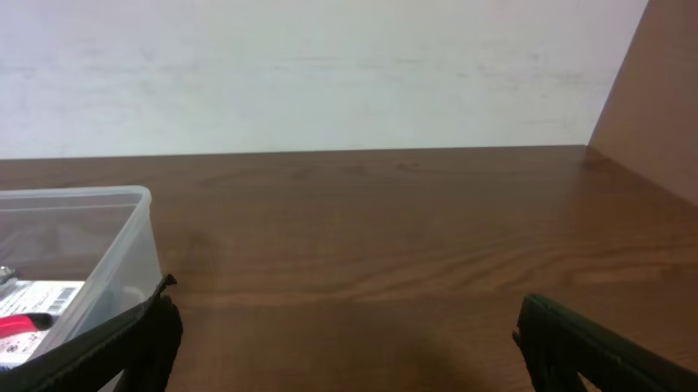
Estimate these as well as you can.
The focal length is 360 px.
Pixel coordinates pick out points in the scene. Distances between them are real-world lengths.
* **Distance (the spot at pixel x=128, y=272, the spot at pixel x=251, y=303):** 107 mm
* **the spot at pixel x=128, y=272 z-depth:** 252 mm
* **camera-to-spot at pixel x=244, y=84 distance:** 556 mm
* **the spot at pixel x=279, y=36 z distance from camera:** 527 mm
